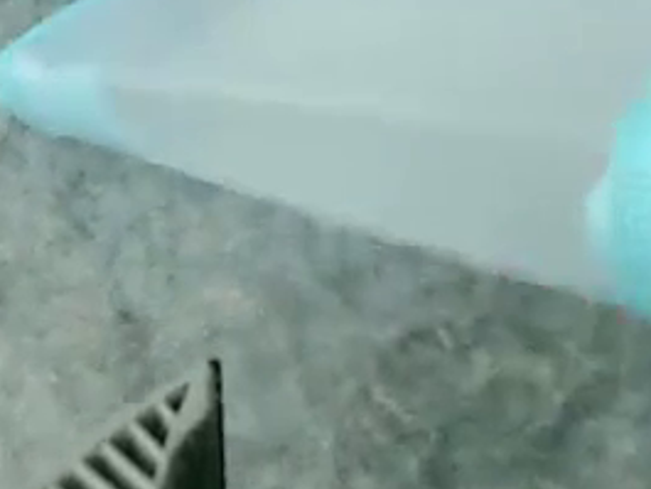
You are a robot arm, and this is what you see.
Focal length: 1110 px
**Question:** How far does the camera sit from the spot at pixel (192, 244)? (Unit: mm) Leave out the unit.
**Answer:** 277

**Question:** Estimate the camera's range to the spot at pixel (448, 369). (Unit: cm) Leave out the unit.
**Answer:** 25.6

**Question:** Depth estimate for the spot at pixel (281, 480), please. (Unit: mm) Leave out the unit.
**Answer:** 249

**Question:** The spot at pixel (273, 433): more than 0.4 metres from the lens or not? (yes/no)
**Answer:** No

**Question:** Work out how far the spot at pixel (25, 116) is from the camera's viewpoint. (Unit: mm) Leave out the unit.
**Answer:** 295

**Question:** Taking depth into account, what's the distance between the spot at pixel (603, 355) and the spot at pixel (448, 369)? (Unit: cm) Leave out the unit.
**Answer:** 3.5

